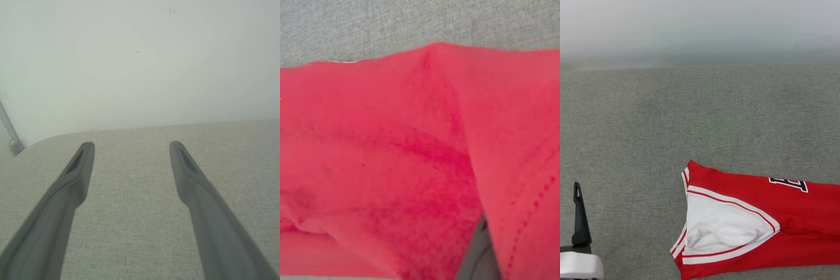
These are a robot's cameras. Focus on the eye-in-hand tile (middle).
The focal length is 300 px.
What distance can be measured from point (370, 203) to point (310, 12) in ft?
0.451

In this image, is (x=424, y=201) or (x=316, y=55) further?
(x=316, y=55)

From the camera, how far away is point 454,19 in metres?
0.167

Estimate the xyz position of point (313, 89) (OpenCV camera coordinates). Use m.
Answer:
(-0.062, -0.031, 0.214)

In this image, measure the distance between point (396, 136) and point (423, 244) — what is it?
6.2cm

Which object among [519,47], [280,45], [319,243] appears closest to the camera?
[519,47]

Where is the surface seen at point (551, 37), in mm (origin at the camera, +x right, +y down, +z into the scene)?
(61, -50, 135)

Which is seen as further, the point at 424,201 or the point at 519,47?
the point at 424,201

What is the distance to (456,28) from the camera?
0.545ft

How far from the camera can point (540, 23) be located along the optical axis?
0.456 feet

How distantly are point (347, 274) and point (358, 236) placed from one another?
0.041 m

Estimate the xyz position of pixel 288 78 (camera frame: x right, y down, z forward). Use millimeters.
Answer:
(-81, -39, 230)

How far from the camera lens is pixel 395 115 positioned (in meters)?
0.176

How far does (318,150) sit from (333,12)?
3.52 inches

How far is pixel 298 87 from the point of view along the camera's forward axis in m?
0.223

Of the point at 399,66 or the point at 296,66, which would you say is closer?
the point at 399,66

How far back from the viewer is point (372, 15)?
0.201 m

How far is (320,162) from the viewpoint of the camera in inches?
8.52

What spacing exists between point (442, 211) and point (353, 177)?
0.064 metres

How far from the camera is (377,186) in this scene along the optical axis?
18.8 cm

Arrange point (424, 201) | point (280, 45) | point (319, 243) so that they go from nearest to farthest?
1. point (424, 201)
2. point (319, 243)
3. point (280, 45)

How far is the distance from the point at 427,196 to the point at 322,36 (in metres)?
0.130

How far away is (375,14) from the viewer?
0.655 ft
